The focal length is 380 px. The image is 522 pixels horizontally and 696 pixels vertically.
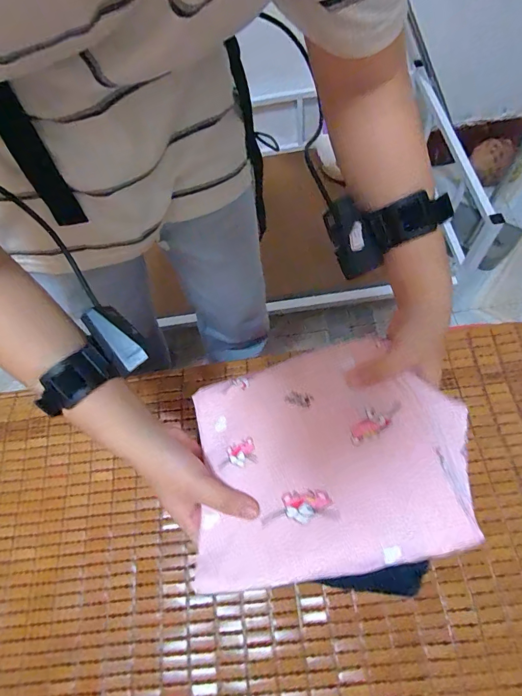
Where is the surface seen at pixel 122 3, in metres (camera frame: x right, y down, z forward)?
(-0.080, -0.199, 0.219)

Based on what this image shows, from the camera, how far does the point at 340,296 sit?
1.118 metres

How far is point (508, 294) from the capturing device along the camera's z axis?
116.8 centimetres

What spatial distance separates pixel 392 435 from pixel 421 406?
0.034 metres

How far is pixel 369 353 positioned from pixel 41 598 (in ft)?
1.600

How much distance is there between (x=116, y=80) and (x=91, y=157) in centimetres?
11.1

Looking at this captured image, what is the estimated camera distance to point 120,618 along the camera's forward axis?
0.447 meters

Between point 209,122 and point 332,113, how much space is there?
142mm

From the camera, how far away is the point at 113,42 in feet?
0.828

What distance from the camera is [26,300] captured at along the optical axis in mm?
323

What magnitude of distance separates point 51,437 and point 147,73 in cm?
47.0

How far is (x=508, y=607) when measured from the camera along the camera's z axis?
0.419 m

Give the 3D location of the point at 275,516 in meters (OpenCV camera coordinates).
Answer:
(0.012, 0.134, 0.301)

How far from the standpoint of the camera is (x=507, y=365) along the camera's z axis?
0.534 metres

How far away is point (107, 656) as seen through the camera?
0.433 metres

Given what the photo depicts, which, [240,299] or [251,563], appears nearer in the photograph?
[251,563]

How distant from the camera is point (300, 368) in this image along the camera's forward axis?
34.3 cm

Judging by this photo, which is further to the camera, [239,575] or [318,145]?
[318,145]

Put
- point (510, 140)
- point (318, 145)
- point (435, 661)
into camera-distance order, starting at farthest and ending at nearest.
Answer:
point (510, 140) > point (318, 145) > point (435, 661)

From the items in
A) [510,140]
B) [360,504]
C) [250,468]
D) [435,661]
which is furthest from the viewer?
[510,140]

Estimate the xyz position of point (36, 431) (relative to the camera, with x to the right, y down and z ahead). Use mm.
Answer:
(-321, 119, 541)

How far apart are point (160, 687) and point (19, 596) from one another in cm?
20.2

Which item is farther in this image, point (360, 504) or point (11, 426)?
point (11, 426)
